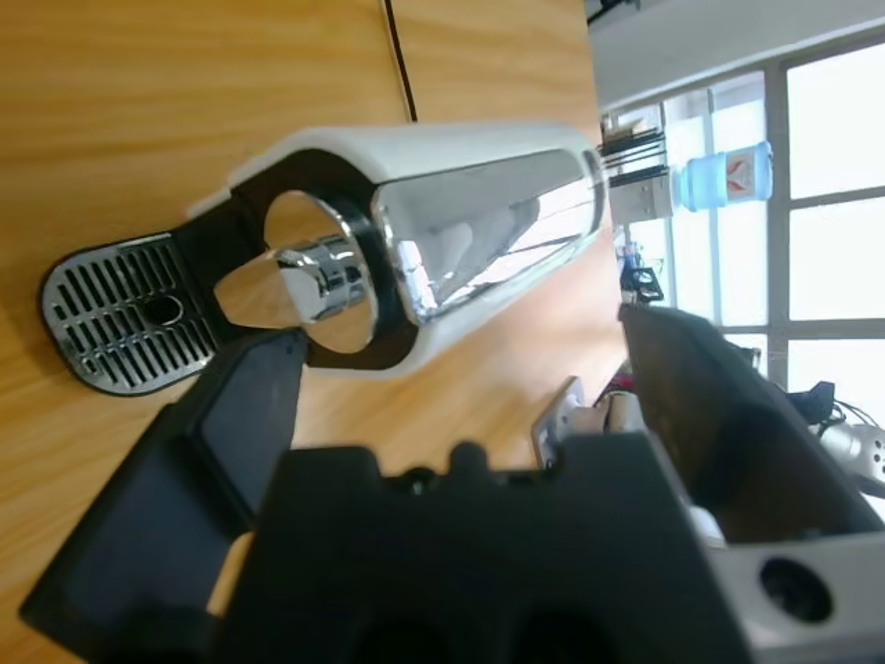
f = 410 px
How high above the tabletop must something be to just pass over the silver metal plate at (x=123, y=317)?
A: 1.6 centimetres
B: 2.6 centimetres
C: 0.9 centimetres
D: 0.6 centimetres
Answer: B
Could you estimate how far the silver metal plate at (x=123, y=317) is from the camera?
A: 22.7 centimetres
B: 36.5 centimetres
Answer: A
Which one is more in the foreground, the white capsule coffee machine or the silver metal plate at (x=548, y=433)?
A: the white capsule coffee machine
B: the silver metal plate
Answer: A
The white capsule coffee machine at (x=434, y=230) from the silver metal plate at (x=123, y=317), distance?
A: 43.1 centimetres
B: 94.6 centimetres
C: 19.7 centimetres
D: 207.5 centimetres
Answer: C
